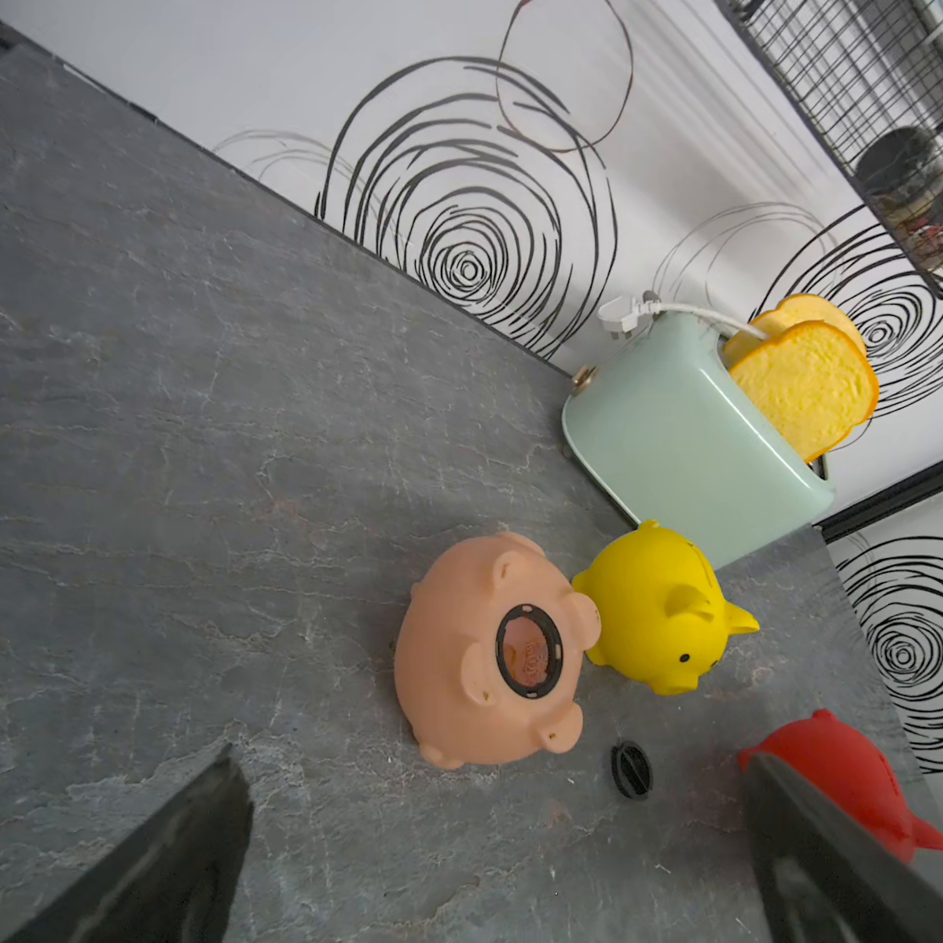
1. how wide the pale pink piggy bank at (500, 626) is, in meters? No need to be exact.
0.11
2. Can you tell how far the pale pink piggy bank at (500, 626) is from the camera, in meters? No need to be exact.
0.27
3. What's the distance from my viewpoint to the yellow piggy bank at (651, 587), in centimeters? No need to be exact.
39
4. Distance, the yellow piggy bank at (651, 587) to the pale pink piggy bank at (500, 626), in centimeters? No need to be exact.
16
